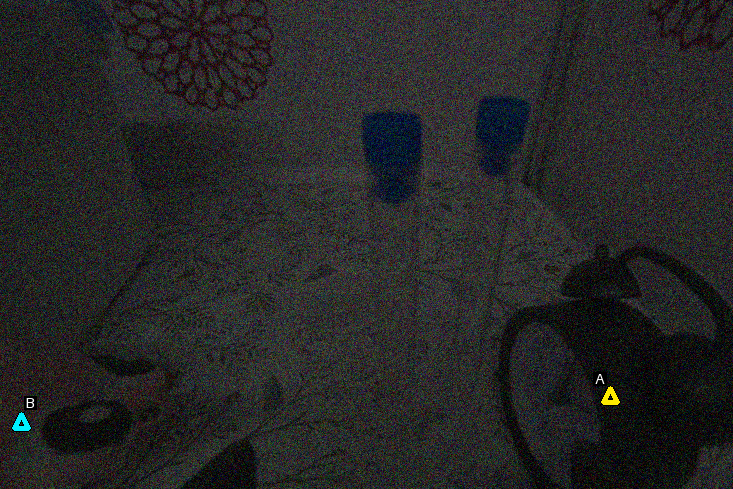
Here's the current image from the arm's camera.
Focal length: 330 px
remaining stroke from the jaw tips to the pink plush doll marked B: 0.031 metres.
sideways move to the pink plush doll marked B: 0.152 metres left.
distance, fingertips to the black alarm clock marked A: 0.079 metres.
